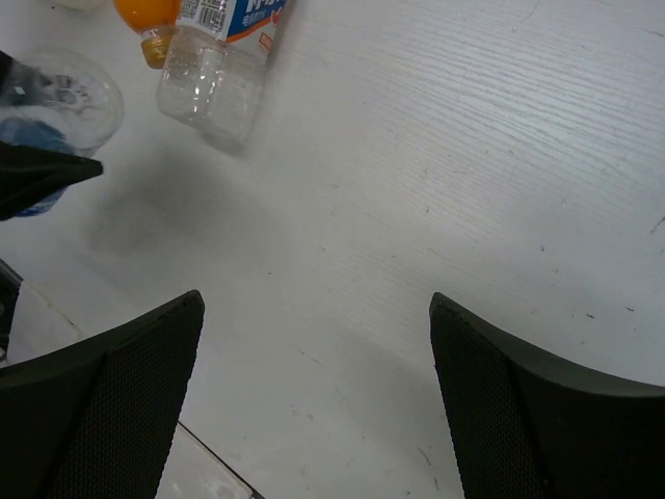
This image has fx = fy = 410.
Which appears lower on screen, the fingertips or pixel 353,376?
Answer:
Pixel 353,376 is lower in the shot.
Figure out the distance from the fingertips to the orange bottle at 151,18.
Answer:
Distance is 32.9 centimetres.
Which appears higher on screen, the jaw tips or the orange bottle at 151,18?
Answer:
The orange bottle at 151,18 is higher in the picture.
